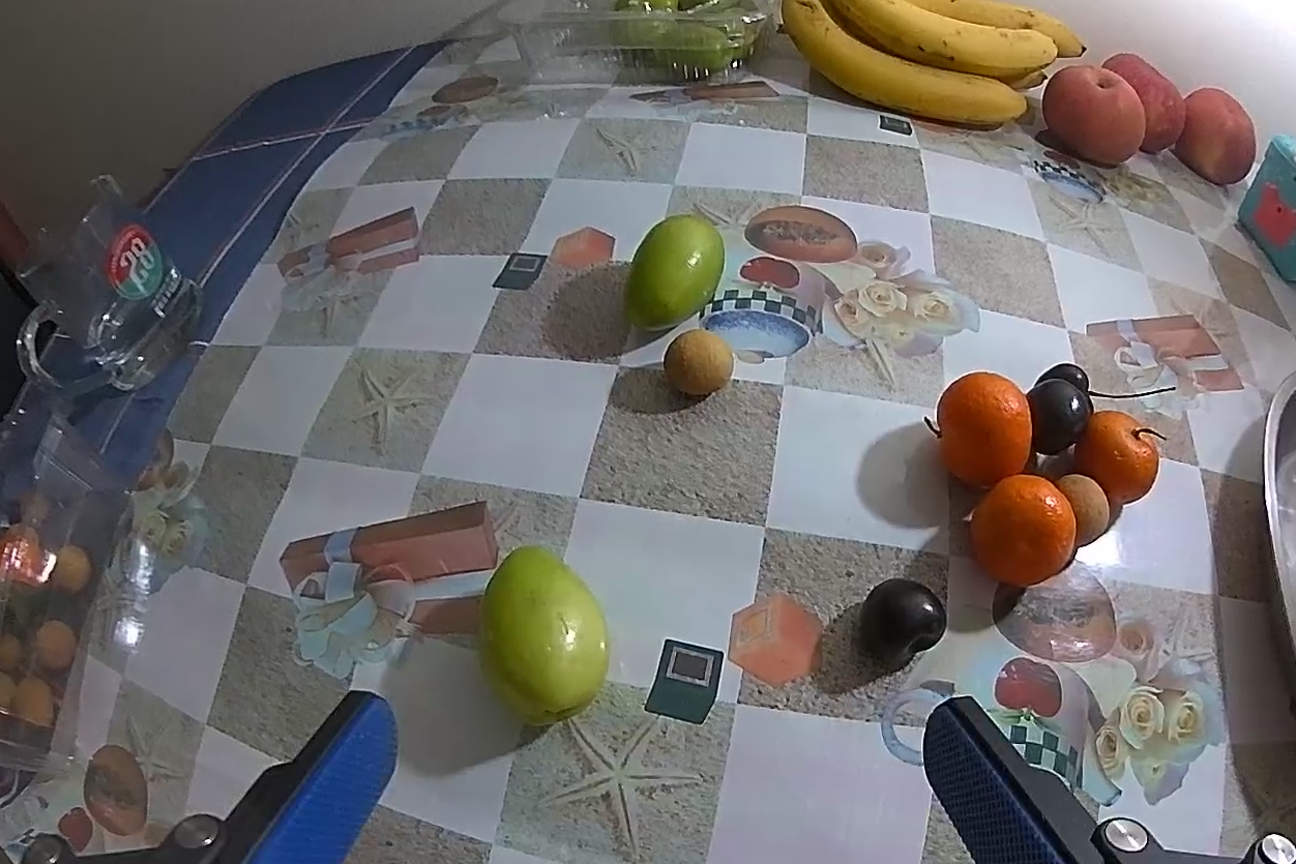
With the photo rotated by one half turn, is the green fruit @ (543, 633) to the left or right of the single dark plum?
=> Right
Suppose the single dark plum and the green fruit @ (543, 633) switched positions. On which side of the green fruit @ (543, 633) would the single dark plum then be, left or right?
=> Left
